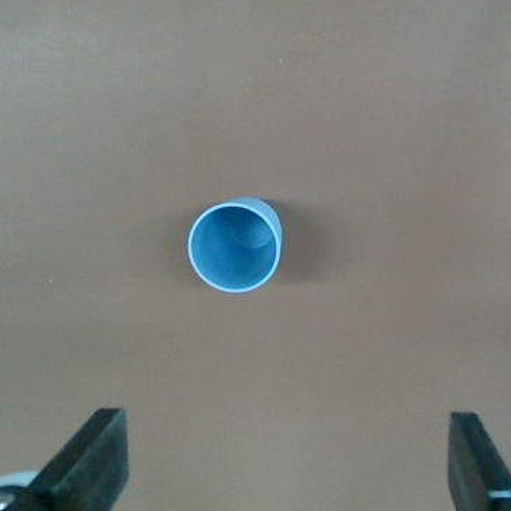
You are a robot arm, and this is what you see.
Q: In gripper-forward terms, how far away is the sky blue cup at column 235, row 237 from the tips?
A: approximately 0.405m
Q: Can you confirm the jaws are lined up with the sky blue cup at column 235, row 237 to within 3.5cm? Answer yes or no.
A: no
